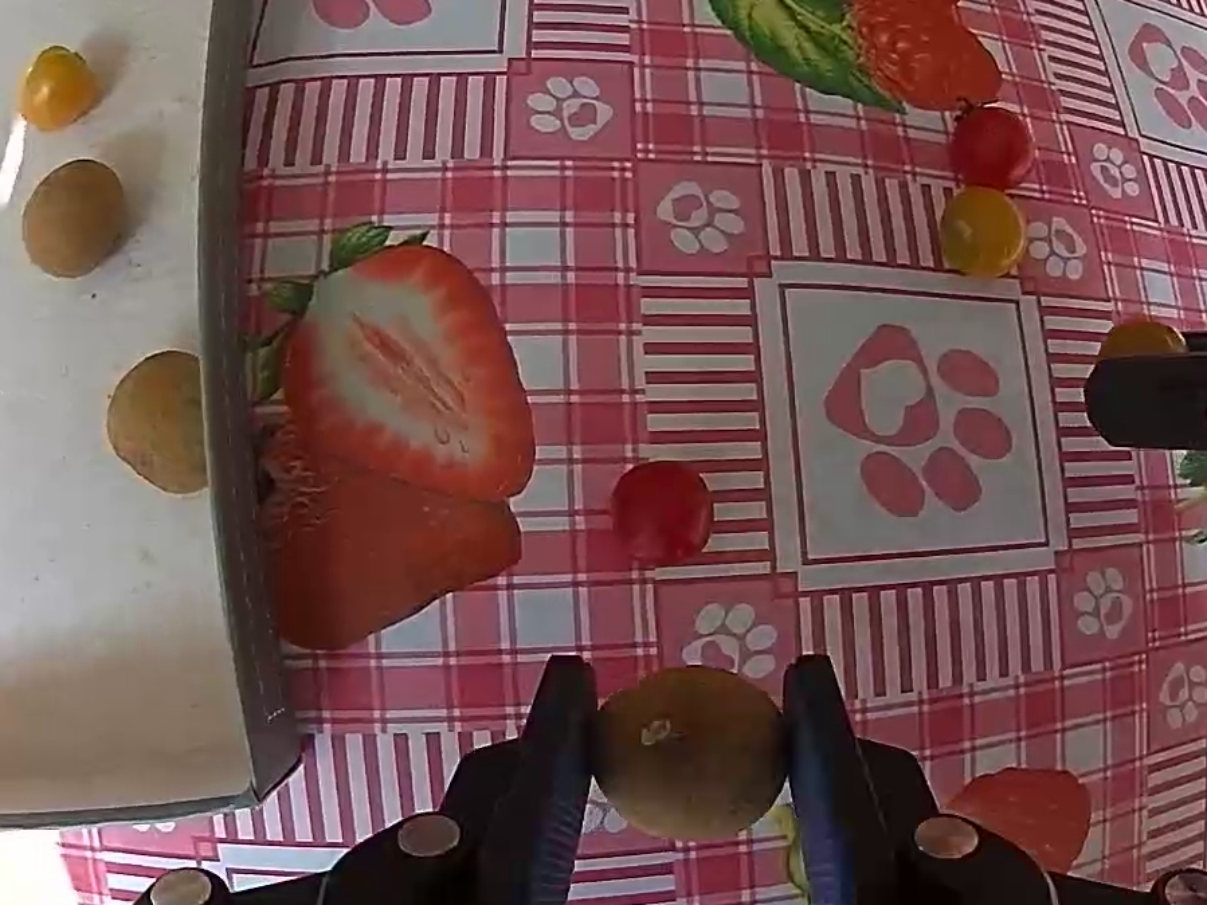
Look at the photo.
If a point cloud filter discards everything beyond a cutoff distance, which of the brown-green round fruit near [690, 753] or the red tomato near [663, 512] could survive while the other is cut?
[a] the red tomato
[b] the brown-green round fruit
[b]
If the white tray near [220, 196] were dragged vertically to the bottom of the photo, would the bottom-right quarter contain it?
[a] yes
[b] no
[b]
